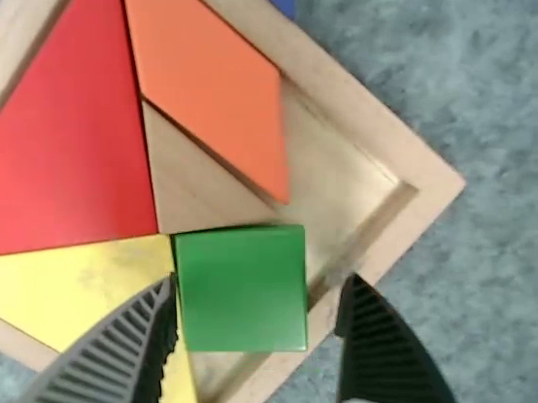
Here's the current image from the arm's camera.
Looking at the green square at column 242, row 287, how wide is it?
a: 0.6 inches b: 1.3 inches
b

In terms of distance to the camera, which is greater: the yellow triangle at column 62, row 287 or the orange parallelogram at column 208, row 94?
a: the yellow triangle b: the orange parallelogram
a

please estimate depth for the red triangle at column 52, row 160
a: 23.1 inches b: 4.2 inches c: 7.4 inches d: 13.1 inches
b

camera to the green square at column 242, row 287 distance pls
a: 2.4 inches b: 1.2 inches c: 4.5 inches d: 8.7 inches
c

